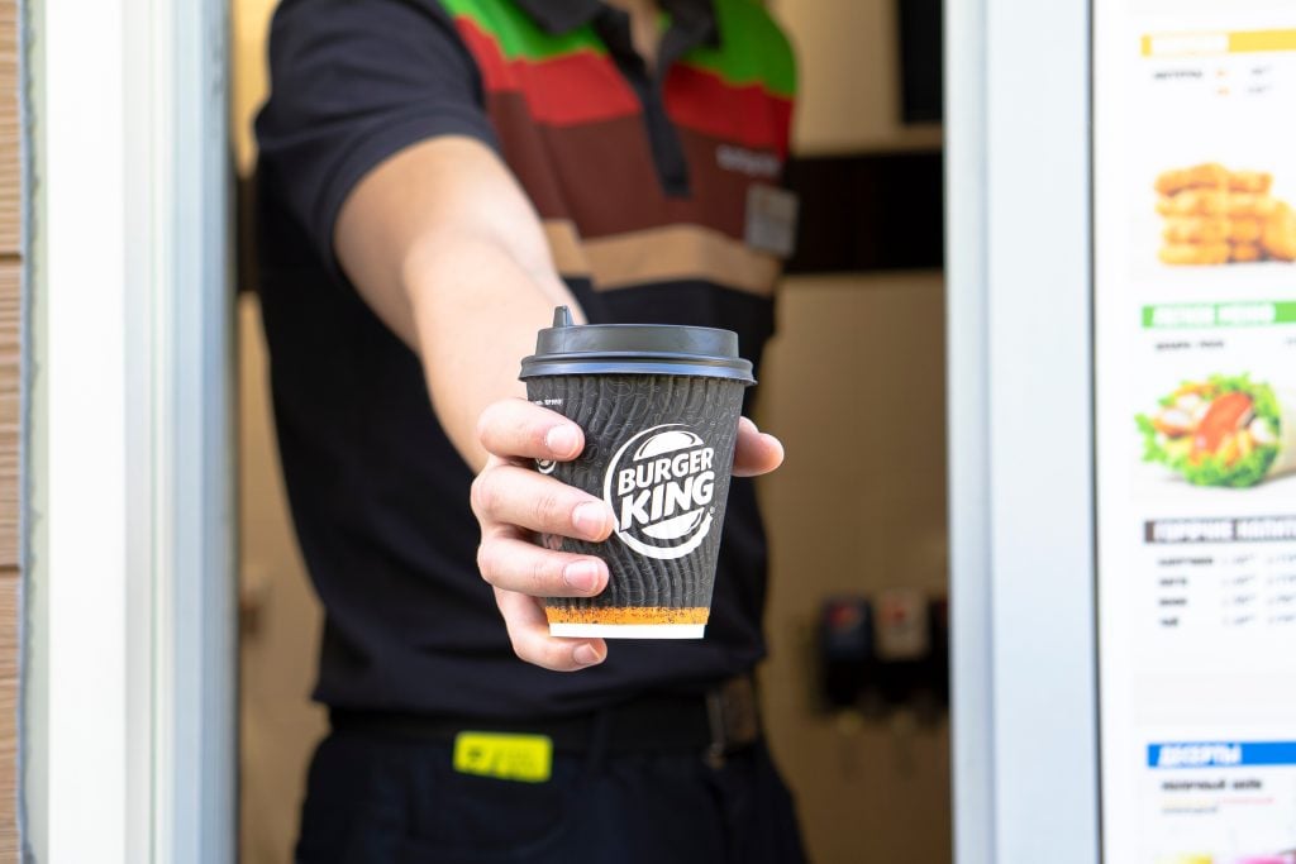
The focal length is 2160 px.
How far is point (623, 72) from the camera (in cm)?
161.1
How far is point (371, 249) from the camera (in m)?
1.303
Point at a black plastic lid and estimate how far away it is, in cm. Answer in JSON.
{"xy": [635, 349], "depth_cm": 92.7}
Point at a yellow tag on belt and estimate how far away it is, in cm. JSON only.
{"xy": [504, 755], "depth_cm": 151.1}
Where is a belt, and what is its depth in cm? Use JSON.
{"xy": [613, 725], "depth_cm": 151.7}
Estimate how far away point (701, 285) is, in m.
1.631
